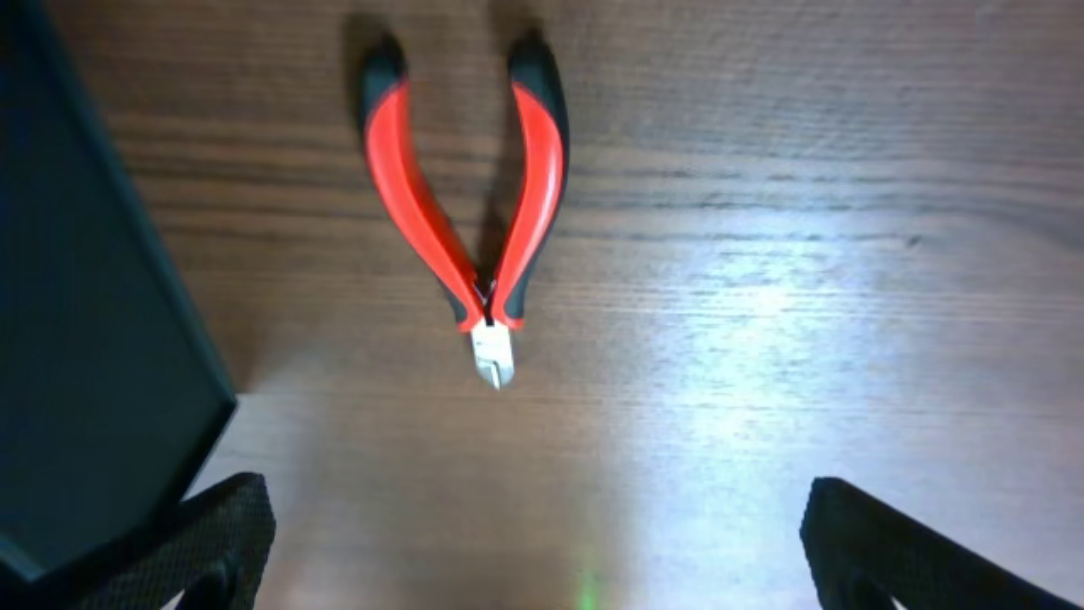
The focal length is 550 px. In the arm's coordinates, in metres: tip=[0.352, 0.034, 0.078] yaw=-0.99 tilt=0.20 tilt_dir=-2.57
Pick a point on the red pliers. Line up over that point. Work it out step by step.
Red pliers: pixel (486, 307)
Going straight down, the gripper lands at: (539, 265)
Gap right in the image ≈ -0.016 m
Gap up in the image ≈ -0.015 m
Image right, in the arm's axes = (cos(yaw), sin(yaw)) = (cos(-0.99), sin(-0.99)) = (0.549, -0.836)
Image up, in the arm's axes = (-sin(yaw), cos(yaw)) = (0.836, 0.549)
Move = gap right * image right + gap up * image up = -0.016 * (0.549, -0.836) + (-0.015) * (0.836, 0.549) = (-0.021, 0.005) m
New position = tip + move = (0.352, 0.034) + (-0.021, 0.005) = (0.331, 0.039) m
Distance to move = sqrt((-0.021)^2 + 0.005^2) = 0.022 m
Already lined up (within 0.02 m)? 0.022 >= 0.02, so no
